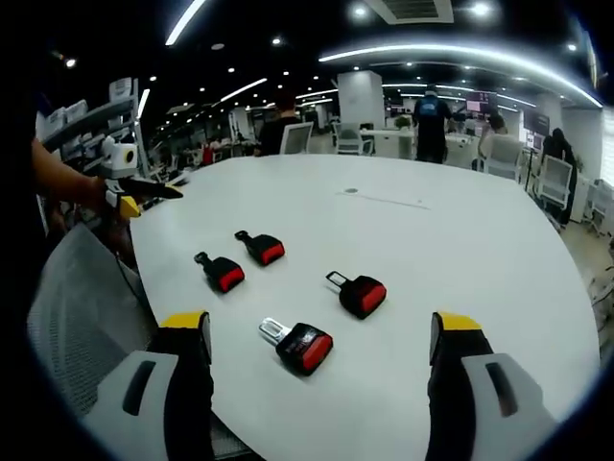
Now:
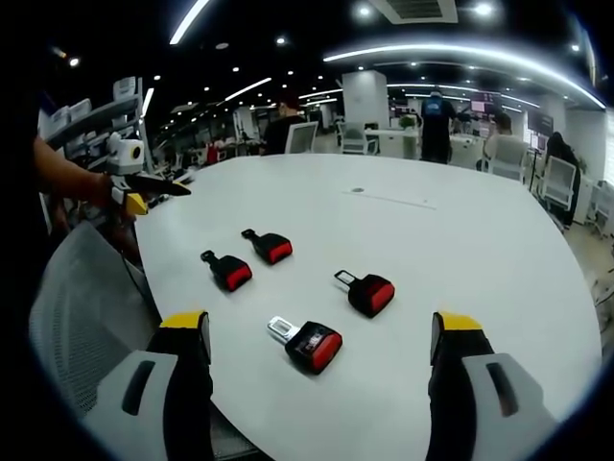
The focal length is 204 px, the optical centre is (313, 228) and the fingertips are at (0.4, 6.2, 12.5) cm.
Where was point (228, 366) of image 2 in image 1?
[221, 366]
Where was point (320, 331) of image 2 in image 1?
[311, 333]
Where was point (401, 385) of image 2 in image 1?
[395, 386]
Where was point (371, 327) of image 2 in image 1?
[362, 329]
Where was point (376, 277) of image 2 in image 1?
[367, 278]
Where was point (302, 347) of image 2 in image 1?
[292, 348]
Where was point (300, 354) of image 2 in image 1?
[290, 355]
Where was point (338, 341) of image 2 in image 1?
[328, 343]
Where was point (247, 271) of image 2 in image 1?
[240, 272]
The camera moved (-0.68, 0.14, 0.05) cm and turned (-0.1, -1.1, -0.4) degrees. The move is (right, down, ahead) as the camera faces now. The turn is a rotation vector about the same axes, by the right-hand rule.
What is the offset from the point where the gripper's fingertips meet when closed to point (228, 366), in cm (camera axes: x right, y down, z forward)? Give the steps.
Same point in image 1: (221, 366)
Lens distortion: too large to triangulate
Estimated depth ≈ 18.2 cm
Right of the camera ≈ -9.9 cm
Down from the camera ≈ 16.1 cm
Offset = (right, down, depth) - fingertips = (-9.9, 16.1, 18.2) - (0.4, 6.2, 12.5) = (-10.3, 9.9, 5.7) cm
Between the fingers? no
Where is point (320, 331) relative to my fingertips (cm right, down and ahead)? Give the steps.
Same point in image 1: (311, 333)
Lens distortion: small
With the camera's turn undone = (311, 333) rotated by (0.1, 1.1, 0.4) degrees = (314, 333)
Disparity in x = 314 - 320 = -6 px, too small to triangulate
Estimated depth ≈ 19.4 cm
Right of the camera ≈ 0.8 cm
Down from the camera ≈ 10.9 cm
Offset = (right, down, depth) - fingertips = (0.8, 10.9, 19.4) - (0.4, 6.2, 12.5) = (0.4, 4.7, 6.9) cm
Between the fingers? no
